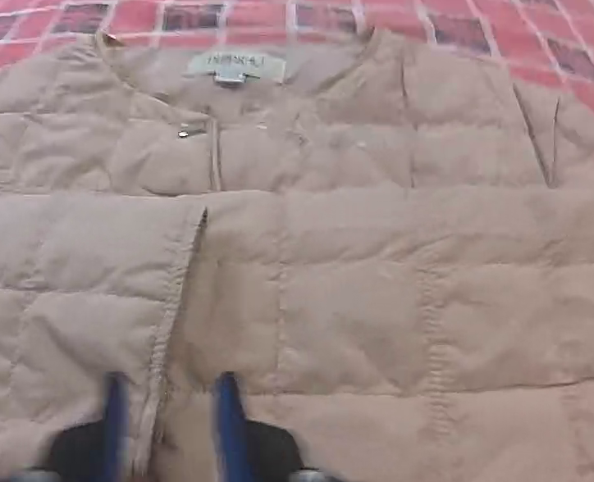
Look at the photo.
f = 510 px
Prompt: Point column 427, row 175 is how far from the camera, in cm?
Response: 23

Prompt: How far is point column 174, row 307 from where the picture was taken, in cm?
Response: 17

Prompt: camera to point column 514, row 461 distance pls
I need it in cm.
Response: 15

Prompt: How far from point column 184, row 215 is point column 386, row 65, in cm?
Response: 15

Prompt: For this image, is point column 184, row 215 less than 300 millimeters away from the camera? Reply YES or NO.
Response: YES

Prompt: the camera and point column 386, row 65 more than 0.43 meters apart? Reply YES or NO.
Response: NO

